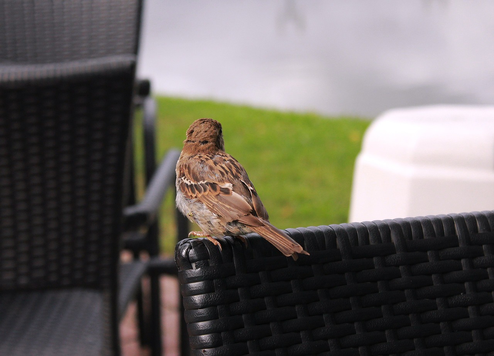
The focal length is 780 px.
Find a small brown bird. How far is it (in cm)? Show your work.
Location: (222, 191)
Opposite edges: (184, 141), (294, 258)
Span in pixels = √((294 − 184)² + (258 − 141)²) = 161 px
Physical span ≈ 13.0 cm
Depth = focal length × physical span / span in pixels = 780 × 13.0 / 161 = 63.0 cm
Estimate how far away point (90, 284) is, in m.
0.783
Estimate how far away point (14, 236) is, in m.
0.768
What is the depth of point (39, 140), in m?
0.730
